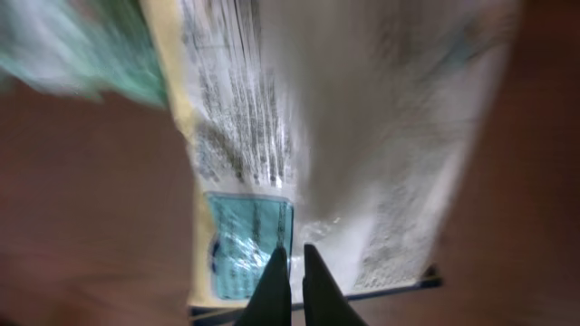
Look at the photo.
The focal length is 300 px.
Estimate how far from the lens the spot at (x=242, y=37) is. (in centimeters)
12.8 cm

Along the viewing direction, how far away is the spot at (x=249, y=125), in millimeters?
147 mm

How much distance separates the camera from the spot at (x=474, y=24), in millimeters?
111 mm

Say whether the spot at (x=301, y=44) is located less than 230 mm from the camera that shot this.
yes

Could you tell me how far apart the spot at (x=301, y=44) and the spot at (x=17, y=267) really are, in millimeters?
333 mm

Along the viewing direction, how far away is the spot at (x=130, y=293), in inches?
10.3 in

